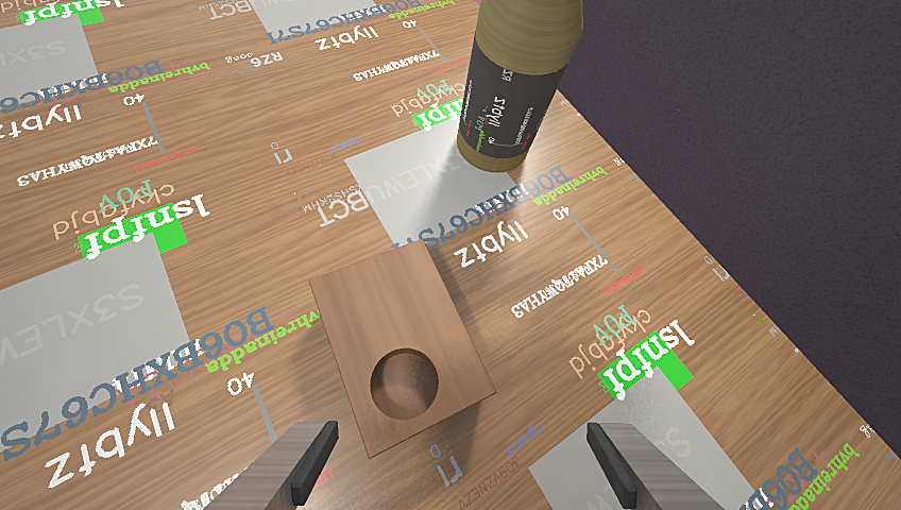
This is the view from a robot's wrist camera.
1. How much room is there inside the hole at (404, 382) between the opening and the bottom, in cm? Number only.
1.4
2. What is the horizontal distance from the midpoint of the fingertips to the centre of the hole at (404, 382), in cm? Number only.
2.1
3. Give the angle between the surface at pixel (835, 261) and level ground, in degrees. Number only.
90
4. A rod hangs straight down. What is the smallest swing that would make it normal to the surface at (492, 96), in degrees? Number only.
90
